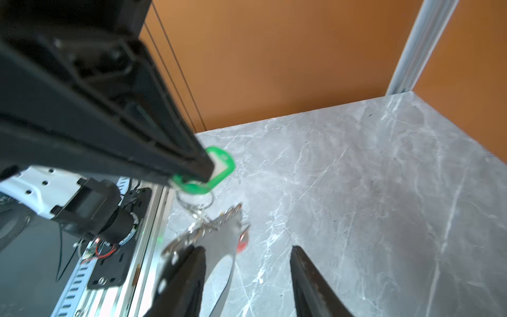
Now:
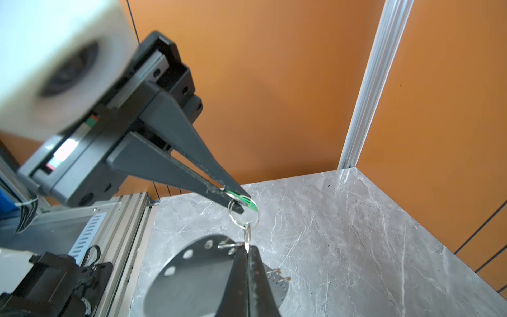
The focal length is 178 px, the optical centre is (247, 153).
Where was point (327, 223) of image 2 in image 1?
[362, 155]
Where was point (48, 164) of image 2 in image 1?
moved
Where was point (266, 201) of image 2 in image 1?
[292, 135]
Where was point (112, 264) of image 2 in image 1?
[151, 189]
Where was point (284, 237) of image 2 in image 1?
[309, 170]
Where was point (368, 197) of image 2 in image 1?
[422, 126]
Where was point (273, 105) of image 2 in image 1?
[302, 10]
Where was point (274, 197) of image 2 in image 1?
[301, 130]
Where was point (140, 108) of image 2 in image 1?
moved
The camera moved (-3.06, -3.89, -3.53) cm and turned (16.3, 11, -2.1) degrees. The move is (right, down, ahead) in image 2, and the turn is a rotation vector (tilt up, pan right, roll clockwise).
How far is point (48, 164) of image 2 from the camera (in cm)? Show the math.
Same point in image 1: it moved, so can't triangulate
Depth by eye ≈ 8.7 cm
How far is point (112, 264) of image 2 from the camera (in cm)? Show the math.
Same point in image 1: (151, 189)
Lens distortion: small, but non-square pixels can throw off triangulation
Depth by eye ≈ 39.6 cm
